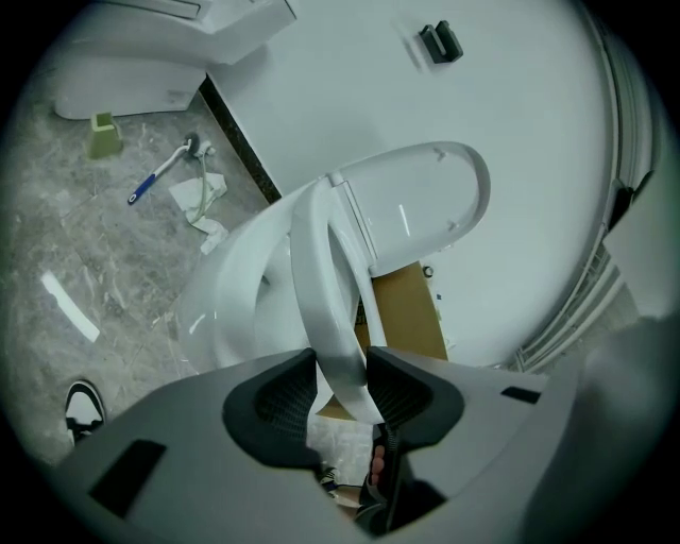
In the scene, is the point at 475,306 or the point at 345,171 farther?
the point at 475,306

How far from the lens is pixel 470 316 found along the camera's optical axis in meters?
1.233

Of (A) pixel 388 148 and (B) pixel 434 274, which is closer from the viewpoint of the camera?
(A) pixel 388 148

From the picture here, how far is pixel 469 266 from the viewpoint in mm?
900

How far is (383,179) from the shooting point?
1.487 feet

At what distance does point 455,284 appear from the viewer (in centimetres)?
100.5

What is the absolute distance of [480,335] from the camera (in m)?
1.455

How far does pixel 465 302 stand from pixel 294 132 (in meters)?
1.625

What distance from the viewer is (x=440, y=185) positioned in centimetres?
45.3

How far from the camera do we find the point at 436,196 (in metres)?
0.473

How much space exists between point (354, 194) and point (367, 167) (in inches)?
3.69

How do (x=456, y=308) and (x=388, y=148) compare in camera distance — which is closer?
(x=388, y=148)

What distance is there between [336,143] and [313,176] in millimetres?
189

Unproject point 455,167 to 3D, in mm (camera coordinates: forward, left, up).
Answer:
(413, -386, 350)

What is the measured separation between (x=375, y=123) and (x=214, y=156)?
72.7 cm

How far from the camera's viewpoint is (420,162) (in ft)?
1.363

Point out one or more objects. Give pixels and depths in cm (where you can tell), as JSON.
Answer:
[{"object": "lid", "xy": [425, 202], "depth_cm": 48.9}, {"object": "toilet seat", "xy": [318, 277]}]

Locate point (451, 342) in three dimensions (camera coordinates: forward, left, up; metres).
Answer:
(1.508, -1.248, -0.798)
